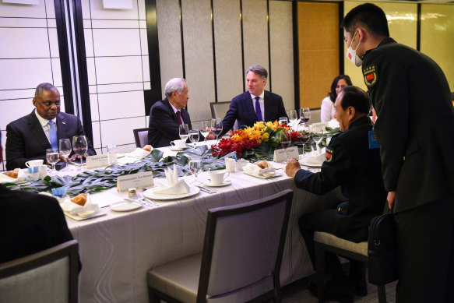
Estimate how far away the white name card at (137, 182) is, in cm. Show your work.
Endpoints: (116, 184), (153, 178)
Actual span ≈ 20.9 cm
Span in pixels = √((153 - 116)² + (184 - 178)²) = 37 px
Focal length ≈ 450 px
Depth = focal length · actual span / span in pixels = 450 · 20.9 / 37 = 254.2 cm
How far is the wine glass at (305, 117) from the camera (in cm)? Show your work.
Endpoints: (305, 107), (305, 125)
Actual span ≈ 17.2 cm
Span in pixels = 125 - 107 = 18 px
Depth = focal length · actual span / span in pixels = 450 · 17.2 / 18 = 430.0 cm
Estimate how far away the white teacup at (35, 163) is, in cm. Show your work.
Endpoints: (25, 164), (43, 162)
Actual span ≈ 12.6 cm
Span in pixels = √((43 - 25)² + (164 - 162)²) = 18 px
Depth = focal length · actual span / span in pixels = 450 · 12.6 / 18 = 315.0 cm
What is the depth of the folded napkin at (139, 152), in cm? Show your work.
Endpoints: (127, 154), (150, 151)
Actual span ≈ 18.1 cm
Span in pixels = √((150 - 127)² + (154 - 151)²) = 23 px
Depth = focal length · actual span / span in pixels = 450 · 18.1 / 23 = 354.1 cm
